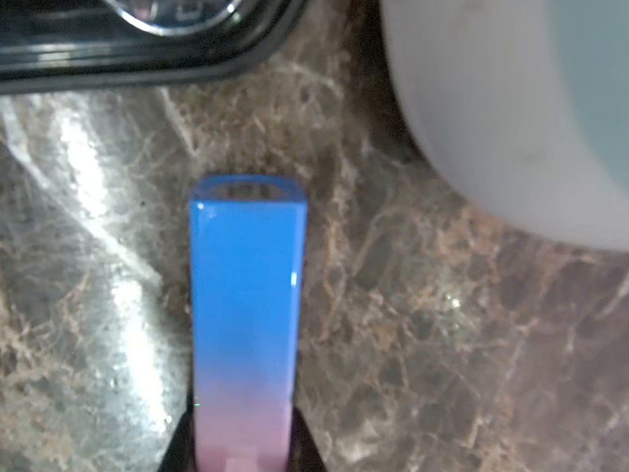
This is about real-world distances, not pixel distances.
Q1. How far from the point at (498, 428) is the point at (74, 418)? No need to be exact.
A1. 11 cm

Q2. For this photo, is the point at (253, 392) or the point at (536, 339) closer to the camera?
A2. the point at (253, 392)

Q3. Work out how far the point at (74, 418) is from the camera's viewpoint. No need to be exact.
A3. 8 cm

